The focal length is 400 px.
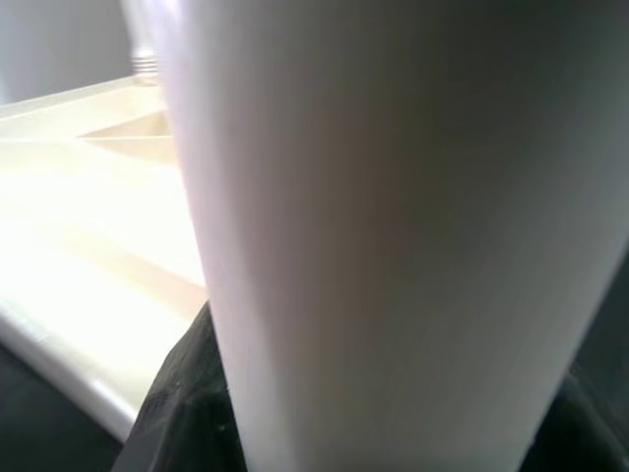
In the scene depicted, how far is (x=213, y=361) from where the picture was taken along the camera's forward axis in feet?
0.208

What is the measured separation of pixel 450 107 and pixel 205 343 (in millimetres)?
51

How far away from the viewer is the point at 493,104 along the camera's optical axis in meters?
0.041

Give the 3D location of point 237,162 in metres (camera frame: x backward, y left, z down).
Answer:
(-0.050, 0.010, -0.009)

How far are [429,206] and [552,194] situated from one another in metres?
0.017

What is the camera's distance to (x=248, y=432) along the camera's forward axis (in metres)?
0.062

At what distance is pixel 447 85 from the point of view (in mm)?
40

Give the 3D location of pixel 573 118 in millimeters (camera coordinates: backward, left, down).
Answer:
(-44, -29, -12)

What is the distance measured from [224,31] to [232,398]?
5.2 cm

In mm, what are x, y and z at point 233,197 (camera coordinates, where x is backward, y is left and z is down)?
(-53, 11, -5)

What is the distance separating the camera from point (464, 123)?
41mm

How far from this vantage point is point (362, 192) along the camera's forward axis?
45mm

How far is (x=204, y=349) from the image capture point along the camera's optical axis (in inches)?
2.55

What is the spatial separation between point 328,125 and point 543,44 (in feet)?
0.074

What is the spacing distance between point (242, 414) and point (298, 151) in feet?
0.140

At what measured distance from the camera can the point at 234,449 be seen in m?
0.062

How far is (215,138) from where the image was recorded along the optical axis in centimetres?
5.1
